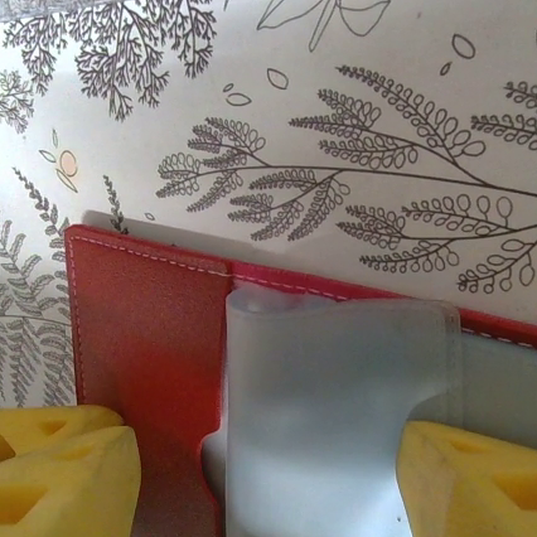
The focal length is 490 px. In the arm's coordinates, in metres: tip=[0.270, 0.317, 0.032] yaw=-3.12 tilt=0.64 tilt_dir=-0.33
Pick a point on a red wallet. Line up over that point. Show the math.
Red wallet: pixel (149, 300)
Going straight down, the gripper lands at: (296, 425)
Gap right in the image ≈ -0.046 m
Gap up in the image ≈ 0.018 m
Image right, in the arm's axes = (cos(yaw), sin(yaw)) = (cos(-3.12), sin(-3.12)) = (-1.000, -0.022)
Image up, in the arm's axes = (-sin(yaw), cos(yaw)) = (0.022, -1.000)
Move = gap right * image right + gap up * image up = -0.046 * (-1.000, -0.022) + 0.018 * (0.022, -1.000) = (0.046, -0.017) m
Goal = tip + move = (0.270, 0.317) + (0.046, -0.017) = (0.316, 0.300) m
Distance to move = sqrt(0.046^2 + (-0.017)^2) = 0.049 m
Lined up already (within 0.02 m)? 0.049 >= 0.02, so no
